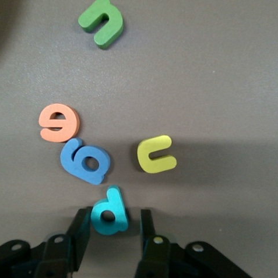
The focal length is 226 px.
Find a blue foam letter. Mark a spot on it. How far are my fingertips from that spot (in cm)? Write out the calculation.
Where the fingertips would meet: at (116, 222), depth ~ 16.4 cm
Blue foam letter: at (86, 161), depth ~ 15.7 cm
Forward = object depth - fingertip depth = 15.7 - 16.4 = -0.7 cm
Right of the fingertips ~ -2.0 cm
Down from the fingertips ~ -4.5 cm
Distance = sqrt(forward**2 + right**2 + down**2) = sqrt((-0.7)**2 + (-2.0)**2 + (-4.5)**2) = 5.0 cm
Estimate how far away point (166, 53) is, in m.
0.151
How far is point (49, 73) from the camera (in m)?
0.153
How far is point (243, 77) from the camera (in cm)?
15.2
